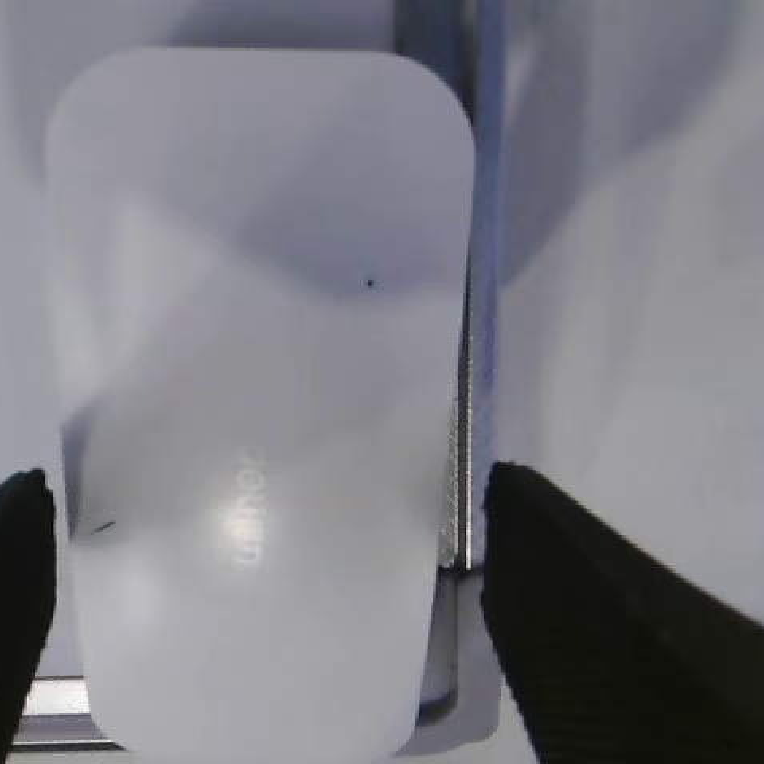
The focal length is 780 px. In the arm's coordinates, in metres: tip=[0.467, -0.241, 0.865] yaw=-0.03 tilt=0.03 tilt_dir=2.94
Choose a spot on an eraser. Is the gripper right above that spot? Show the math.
Eraser: pixel (261, 365)
Spot straight below the gripper: (265, 502)
Gap right in the image: about -0.001 m
Gap up in the image: about 0.023 m
Image right, in the arm's axes = (cos(yaw), sin(yaw)) = (cos(-0.03), sin(-0.03)) = (1.000, -0.030)
Image up, in the arm's axes = (-sin(yaw), cos(yaw)) = (0.030, 1.000)
Move = gap right * image right + gap up * image up = -0.001 * (1.000, -0.030) + 0.023 * (0.030, 1.000) = (0.000, 0.023) m
Target = tip + move = (0.467, -0.241) + (0.000, 0.023) = (0.467, -0.218) m
Length of the move = sqrt(0.000^2 + 0.023^2) = 0.023 m
Lined up (within 0.02 m)? 0.023 >= 0.02, so no
